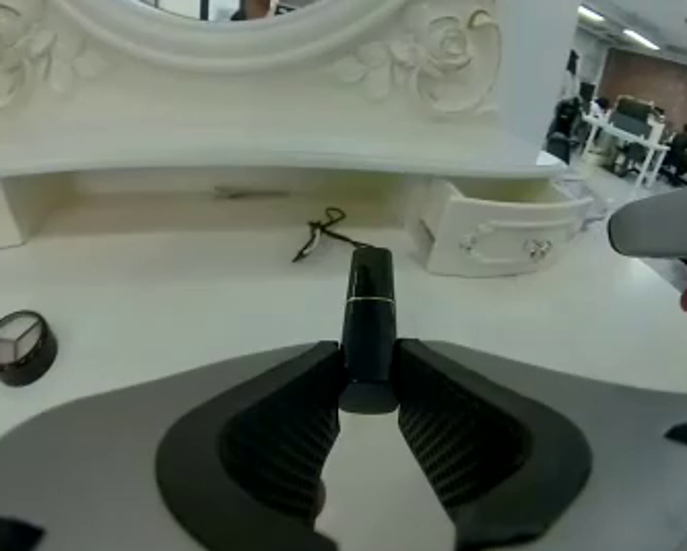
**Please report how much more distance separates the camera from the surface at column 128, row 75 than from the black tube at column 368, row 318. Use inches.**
4.6 inches

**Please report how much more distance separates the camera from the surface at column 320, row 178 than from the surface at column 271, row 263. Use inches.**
3.2 inches

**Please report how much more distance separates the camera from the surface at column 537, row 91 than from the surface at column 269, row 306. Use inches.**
5.6 inches

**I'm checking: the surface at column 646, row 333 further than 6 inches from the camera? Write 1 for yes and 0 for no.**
1

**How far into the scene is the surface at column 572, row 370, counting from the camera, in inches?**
8.0 inches

